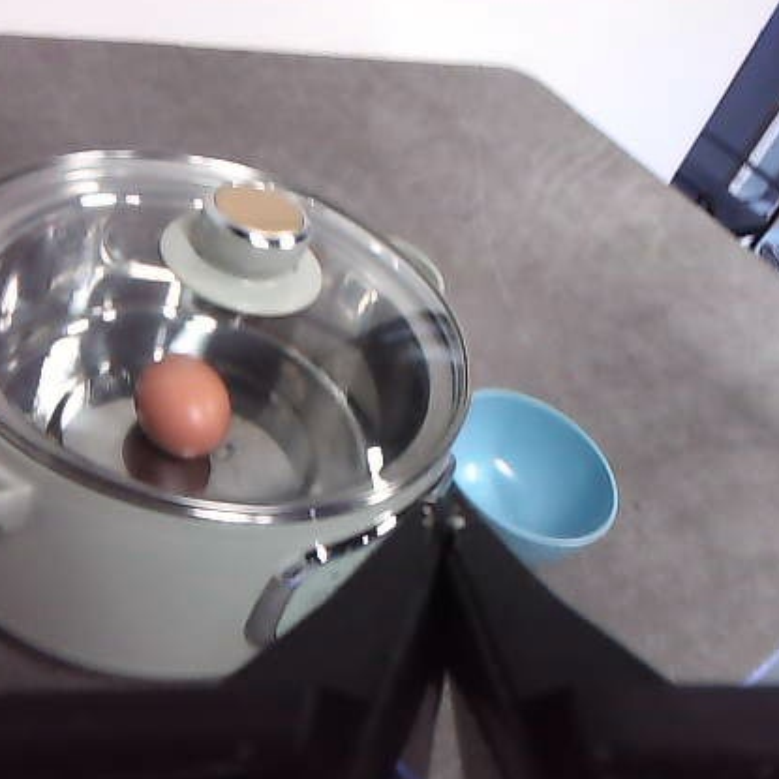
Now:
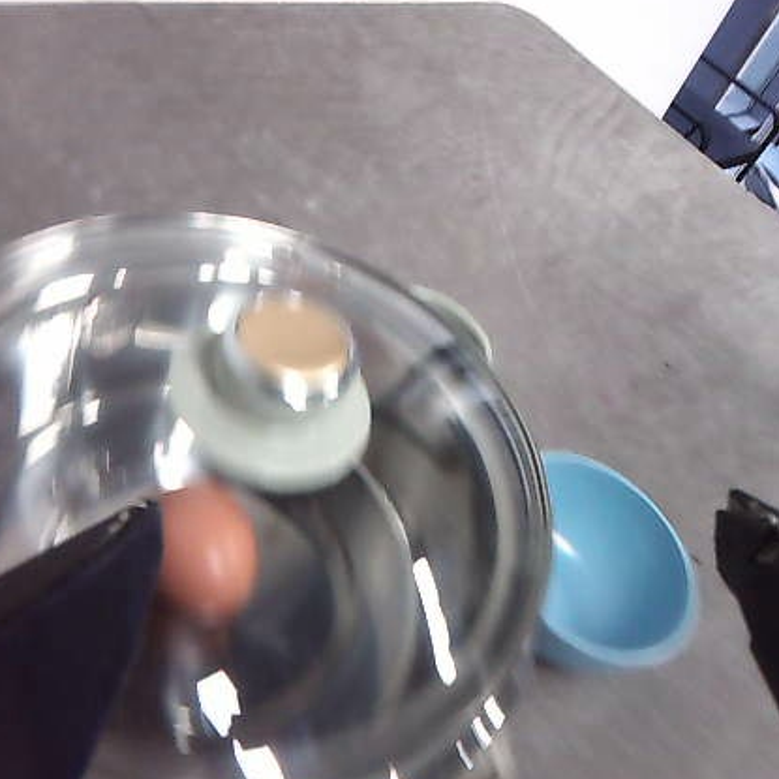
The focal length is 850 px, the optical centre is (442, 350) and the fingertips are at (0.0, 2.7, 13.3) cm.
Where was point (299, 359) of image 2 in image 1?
[263, 224]
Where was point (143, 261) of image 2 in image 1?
[154, 187]
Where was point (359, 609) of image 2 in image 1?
[313, 471]
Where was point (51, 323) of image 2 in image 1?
[80, 226]
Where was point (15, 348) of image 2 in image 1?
[50, 240]
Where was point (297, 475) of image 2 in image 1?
[260, 311]
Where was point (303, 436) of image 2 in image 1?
[265, 285]
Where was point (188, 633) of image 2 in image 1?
[172, 466]
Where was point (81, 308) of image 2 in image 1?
[105, 220]
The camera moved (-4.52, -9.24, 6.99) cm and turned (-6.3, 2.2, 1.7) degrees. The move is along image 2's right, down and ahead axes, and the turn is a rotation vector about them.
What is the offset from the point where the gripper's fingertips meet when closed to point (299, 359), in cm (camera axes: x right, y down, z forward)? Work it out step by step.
Match in image 1: (263, 224)
Lens distortion: small
Corrected for the turn = (263, 224) rotated by (6.3, -2.2, -1.7) degrees = (219, 131)
Disparity in y = 131 − 359 = -228 px
Pixels from centre = 131 − 350 = -219 px
Depth = (focal length × move down − pixels from centre × move ahead) / disparity = (850 × (-9.24) − (-219) × 6.99) / (-228) = (-7854 − (-1530.81)) / (-228) = -6323.19 / (-228) = 27.7 cm
Right of the camera = (x − centre x) × depth / focal length = (299 − 442) × 27.7 / 850 = -4.7 cm
Down from the camera = (y − centre y) × depth / focal length = (359 − 350) × 27.7 / 850 = 0.3 cm
Offset = (right, down, depth) − fingertips = (-4.7, 0.3, 27.7) − (0.0, 2.7, 13.3) = (-4.7, -2.4, 14.4) cm
Between the fingers? no
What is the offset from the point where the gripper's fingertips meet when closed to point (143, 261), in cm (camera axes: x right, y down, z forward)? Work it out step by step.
Match in image 1: (154, 187)
Lens distortion: small
Corrected for the turn = (154, 187) rotated by (6.3, -2.2, -1.7) degrees = (102, 94)
Disparity in y = 94 − 261 = -167 px
Pixels from centre = 94 − 350 = -256 px
Depth = (focal length × move down − pixels from centre × move ahead) / disparity = (850 × (-9.24) − (-256) × 6.99) / (-167) = (-7854 − (-1789.44)) / (-167) = -6064.56 / (-167) = 36.3 cm
Right of the camera = (x − centre x) × depth / focal length = (143 − 442) × 36.3 / 850 = -12.8 cm
Down from the camera = (y − centre y) × depth / focal length = (261 − 350) × 36.3 / 850 = -3.8 cm
Offset = (right, down, depth) − fingertips = (-12.8, -3.8, 36.3) − (0.0, 2.7, 13.3) = (-12.8, -6.5, 23.0) cm
Between the fingers? no
